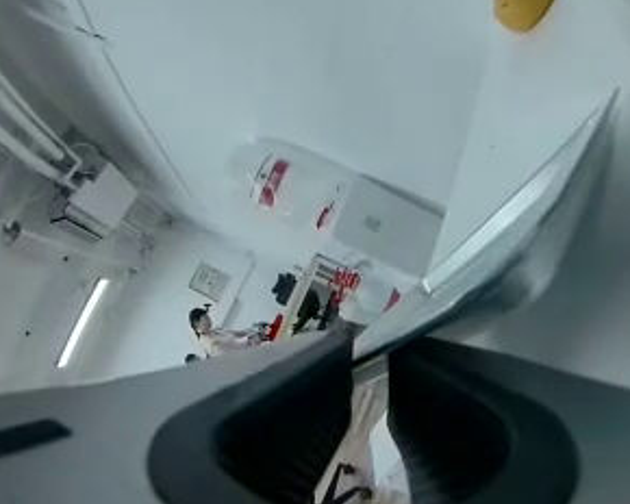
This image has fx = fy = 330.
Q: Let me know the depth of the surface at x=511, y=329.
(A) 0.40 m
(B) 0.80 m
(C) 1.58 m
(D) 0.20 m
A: D
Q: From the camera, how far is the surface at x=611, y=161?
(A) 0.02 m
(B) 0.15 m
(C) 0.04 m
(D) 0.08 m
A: B
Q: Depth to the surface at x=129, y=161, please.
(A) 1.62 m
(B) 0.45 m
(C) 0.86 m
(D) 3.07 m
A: D
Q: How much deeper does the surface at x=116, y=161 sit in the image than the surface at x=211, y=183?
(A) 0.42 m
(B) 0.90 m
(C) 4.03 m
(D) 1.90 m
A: B
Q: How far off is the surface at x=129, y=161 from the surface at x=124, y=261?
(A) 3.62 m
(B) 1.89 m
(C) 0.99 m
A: B
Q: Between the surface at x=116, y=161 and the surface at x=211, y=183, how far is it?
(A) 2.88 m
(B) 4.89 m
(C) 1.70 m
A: C
